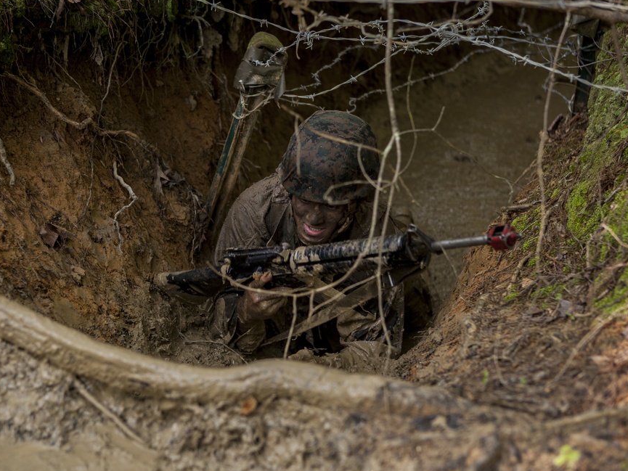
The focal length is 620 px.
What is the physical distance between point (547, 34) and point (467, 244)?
6.33m

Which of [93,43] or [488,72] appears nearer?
[93,43]

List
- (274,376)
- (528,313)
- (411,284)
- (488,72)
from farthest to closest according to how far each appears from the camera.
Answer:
(488,72) > (411,284) > (528,313) > (274,376)

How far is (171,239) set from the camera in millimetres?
4562

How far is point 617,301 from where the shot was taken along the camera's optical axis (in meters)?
2.63

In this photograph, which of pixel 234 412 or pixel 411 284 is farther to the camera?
pixel 411 284

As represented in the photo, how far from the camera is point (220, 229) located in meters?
4.92

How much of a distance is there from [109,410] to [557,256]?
2.29 m

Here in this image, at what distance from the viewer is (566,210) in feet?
11.5

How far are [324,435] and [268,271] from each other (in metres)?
1.37

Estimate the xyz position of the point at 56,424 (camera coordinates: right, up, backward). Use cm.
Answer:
(-104, -76, -249)

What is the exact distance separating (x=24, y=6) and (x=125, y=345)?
6.95ft

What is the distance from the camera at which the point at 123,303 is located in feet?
12.6

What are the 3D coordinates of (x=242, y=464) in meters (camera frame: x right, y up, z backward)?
(-0.28, -0.89, -2.41)

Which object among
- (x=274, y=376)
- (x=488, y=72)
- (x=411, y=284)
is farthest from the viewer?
(x=488, y=72)

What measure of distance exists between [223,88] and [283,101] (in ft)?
2.77

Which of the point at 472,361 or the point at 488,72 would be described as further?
the point at 488,72

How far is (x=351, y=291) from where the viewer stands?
4.00m

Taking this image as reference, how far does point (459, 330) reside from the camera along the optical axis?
3175mm

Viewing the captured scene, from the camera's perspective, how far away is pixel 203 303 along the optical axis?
4468 mm

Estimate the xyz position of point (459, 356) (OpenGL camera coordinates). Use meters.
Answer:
(0.66, -0.55, -2.85)

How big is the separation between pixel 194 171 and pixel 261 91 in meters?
1.02

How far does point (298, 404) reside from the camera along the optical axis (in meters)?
2.43
